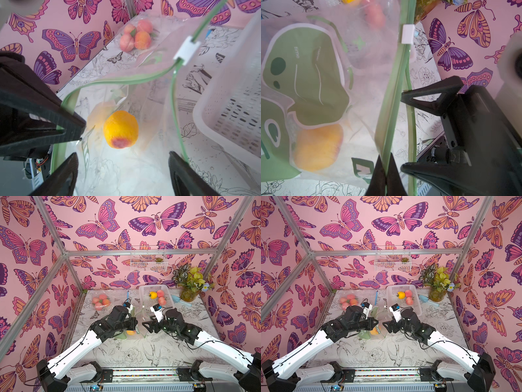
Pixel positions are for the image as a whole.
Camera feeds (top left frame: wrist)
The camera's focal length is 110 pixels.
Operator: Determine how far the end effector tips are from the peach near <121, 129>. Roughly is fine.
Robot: About 12 centimetres
